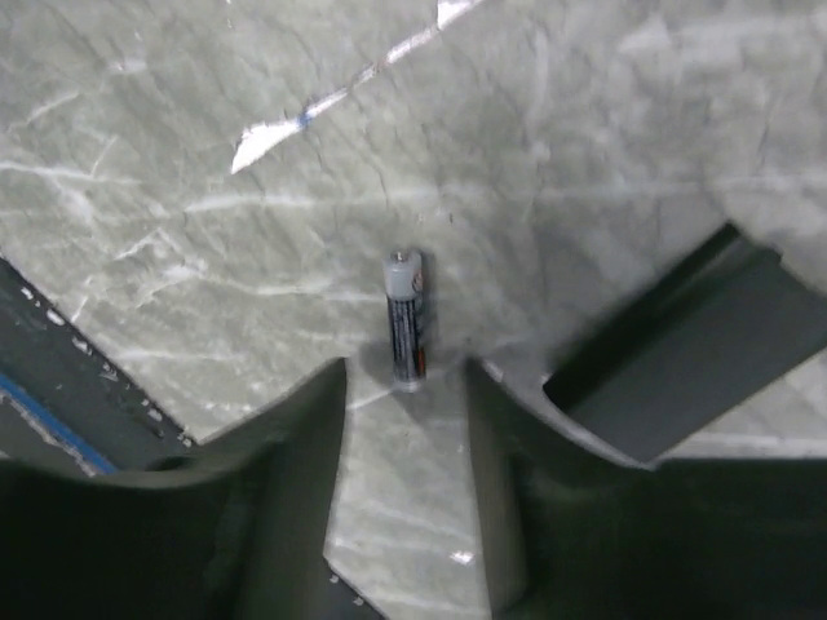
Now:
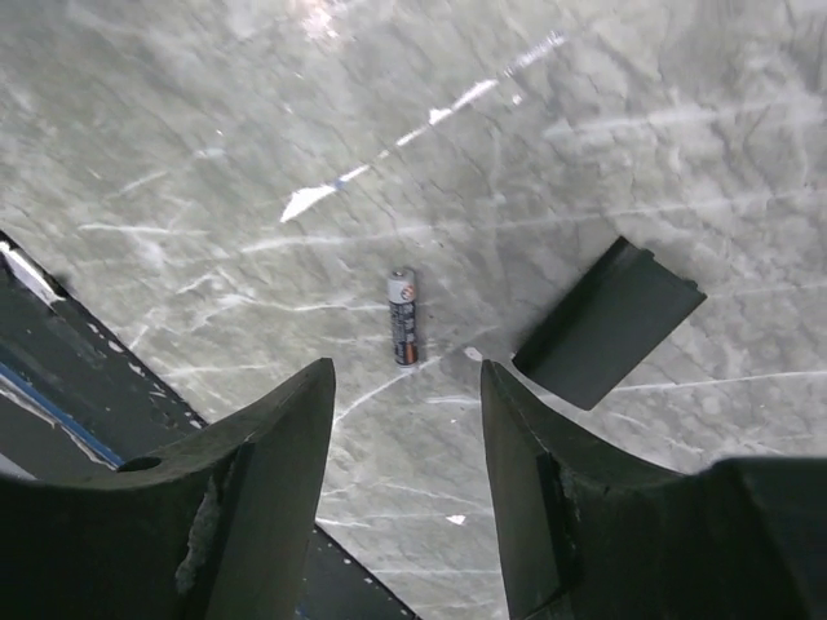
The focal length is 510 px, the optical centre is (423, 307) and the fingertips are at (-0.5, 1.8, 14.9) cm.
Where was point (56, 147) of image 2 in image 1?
out of view
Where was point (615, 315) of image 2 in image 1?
[705, 341]
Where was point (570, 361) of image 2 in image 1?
[629, 397]
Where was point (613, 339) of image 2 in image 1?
[696, 373]
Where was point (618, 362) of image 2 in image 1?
[700, 405]
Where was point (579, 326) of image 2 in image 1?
[646, 350]
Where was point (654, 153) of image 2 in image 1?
[812, 83]
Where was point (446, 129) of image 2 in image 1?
[462, 36]
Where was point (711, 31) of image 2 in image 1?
out of view
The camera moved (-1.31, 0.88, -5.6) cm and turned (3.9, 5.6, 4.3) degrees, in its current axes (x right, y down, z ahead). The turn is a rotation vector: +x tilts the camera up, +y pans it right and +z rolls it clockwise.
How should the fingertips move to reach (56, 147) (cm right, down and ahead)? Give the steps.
In image 1: out of view, so can't triangulate
Estimated depth: about 17.8 cm
Right of the camera: about -13.0 cm
Down from the camera: about -5.6 cm
From the fingertips = (right, down, depth) - fingertips = (-13.0, -5.6, 17.8) - (-0.5, 1.8, 14.9) = (-12.5, -7.4, 2.9) cm
Is that point where the fingertips would close? no
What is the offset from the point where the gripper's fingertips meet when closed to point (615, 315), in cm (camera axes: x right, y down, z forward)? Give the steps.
In image 1: (705, 341)
Lens distortion: small
With the camera's turn undone = (705, 341) rotated by (-3.9, -5.6, -4.3) degrees = (647, 355)
Shift in y = 355 - 315 = 40 px
Pixels from centre = 355 - 307 = 48 px
Depth = (focal length * move down - pixels from centre * move ahead) / shift = (510 * 0.88 - 48 * (-5.6)) / 40 = (448.8 - (-268.8)) / 40 = 717.6 / 40 = 17.9 cm
Right of the camera = (x - centre x) * depth / focal length = (615 - 423) * 17.9 / 510 = 6.7 cm
Down from the camera = (y - centre y) * depth / focal length = (315 - 307) * 17.9 / 510 = 0.3 cm
From the fingertips = (right, down, depth) - fingertips = (6.7, 0.3, 17.9) - (-0.5, 1.8, 14.9) = (7.2, -1.5, 3.0) cm
Is that point where the fingertips would close? no
